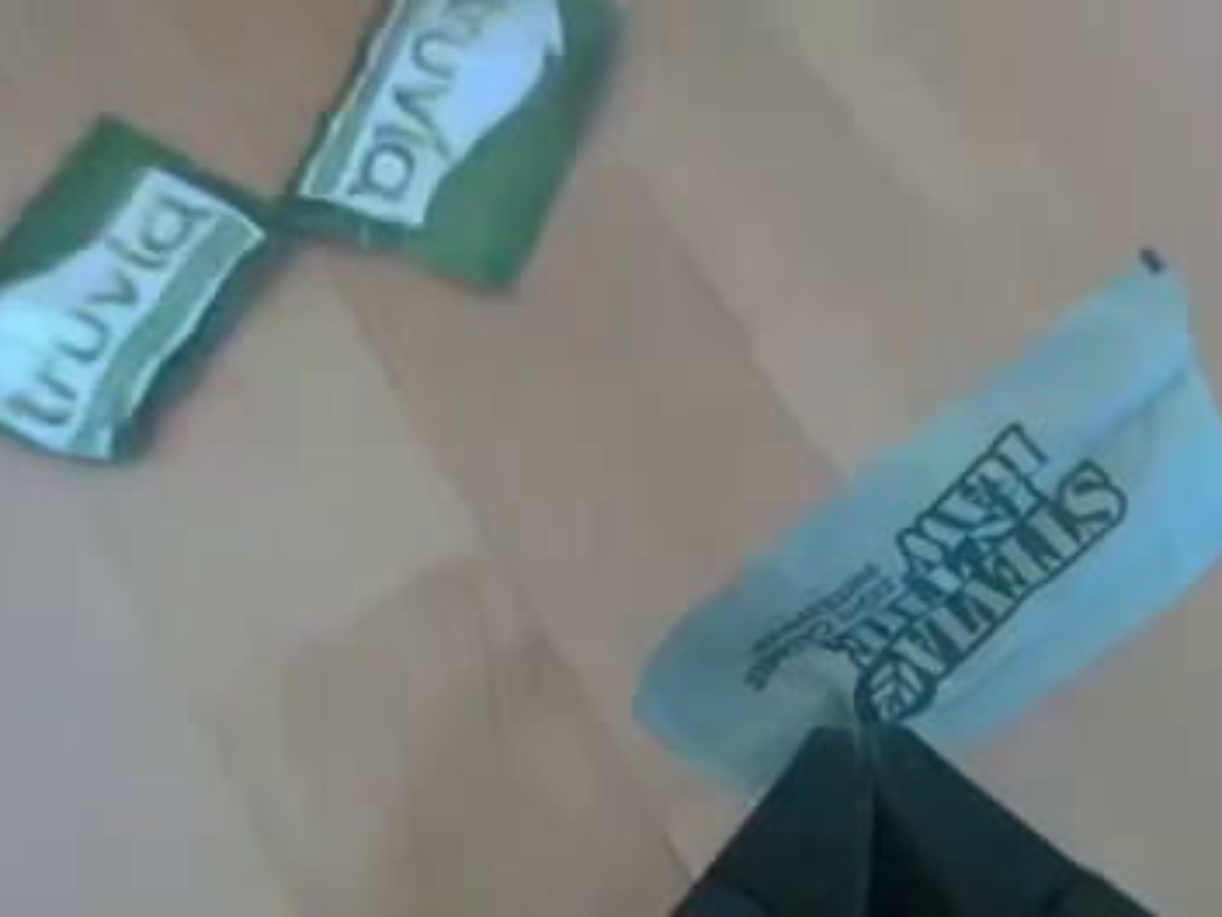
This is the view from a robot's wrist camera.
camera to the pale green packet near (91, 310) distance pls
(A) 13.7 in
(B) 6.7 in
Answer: B
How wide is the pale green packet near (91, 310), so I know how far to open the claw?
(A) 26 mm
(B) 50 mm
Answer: B
